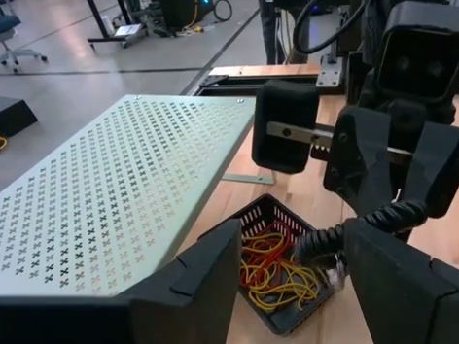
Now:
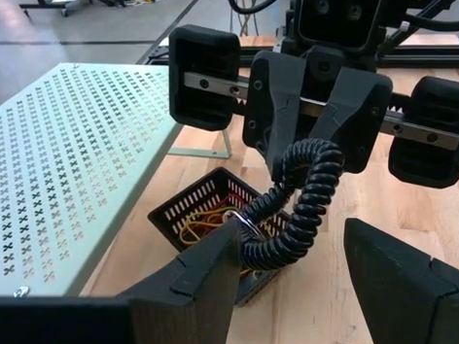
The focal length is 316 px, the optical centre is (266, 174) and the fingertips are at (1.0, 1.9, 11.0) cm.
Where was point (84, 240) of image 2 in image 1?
[144, 263]
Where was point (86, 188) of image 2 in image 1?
[146, 212]
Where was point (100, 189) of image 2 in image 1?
[159, 215]
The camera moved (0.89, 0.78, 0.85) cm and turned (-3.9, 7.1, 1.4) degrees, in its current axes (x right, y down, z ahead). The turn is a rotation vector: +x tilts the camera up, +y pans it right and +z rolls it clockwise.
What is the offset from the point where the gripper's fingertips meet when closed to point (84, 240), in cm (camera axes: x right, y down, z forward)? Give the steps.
In image 1: (144, 263)
Lens distortion: small, but the point shifts too little to triangulate reliably
Depth ≈ 22.6 cm
Right of the camera ≈ -13.2 cm
Down from the camera ≈ 4.7 cm
From the fingertips = (right, down, depth) − fingertips = (-13.2, 4.7, 22.6) − (1.0, 1.9, 11.0) = (-14.2, 2.8, 11.6) cm
Would closing now pinch that exact spot? no
